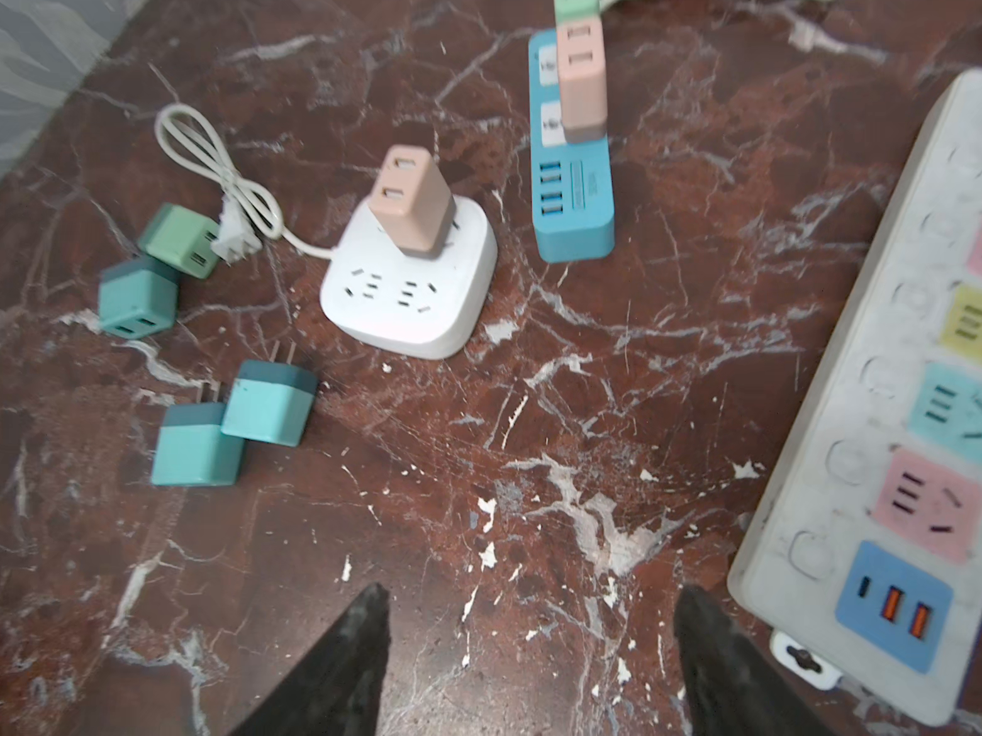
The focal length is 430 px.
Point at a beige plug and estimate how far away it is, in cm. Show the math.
Location: (411, 202)
Edges: (375, 185), (453, 216)
Size in the image = sqrt((453 - 375)**2 + (216 - 185)**2) = 84 px
Real size ~ 4.7 cm
Distance from the camera = focal length * real size / size in the image = 430 * 4.7 / 84 = 24.1 cm
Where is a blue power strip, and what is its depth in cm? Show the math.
Location: (570, 168)
Edges: (531, 148), (607, 141)
Size in the image = sqrt((607 - 531)**2 + (148 - 141)**2) = 76 px
Real size ~ 4.8 cm
Distance from the camera = focal length * real size / size in the image = 430 * 4.8 / 76 = 27.2 cm
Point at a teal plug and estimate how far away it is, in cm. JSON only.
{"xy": [272, 396], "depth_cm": 25.7}
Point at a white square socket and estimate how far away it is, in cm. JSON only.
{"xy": [402, 302], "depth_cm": 25.7}
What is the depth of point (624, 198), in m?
0.288
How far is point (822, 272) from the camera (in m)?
0.249
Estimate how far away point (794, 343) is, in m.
0.239
